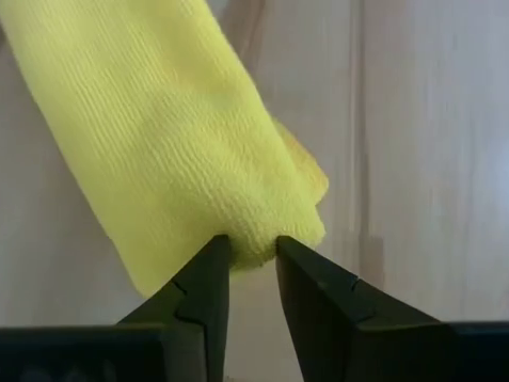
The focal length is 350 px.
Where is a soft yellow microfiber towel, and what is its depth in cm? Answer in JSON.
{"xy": [192, 170], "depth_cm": 11.8}
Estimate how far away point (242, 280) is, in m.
0.145
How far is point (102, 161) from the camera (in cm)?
12.9
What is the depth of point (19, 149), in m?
0.159
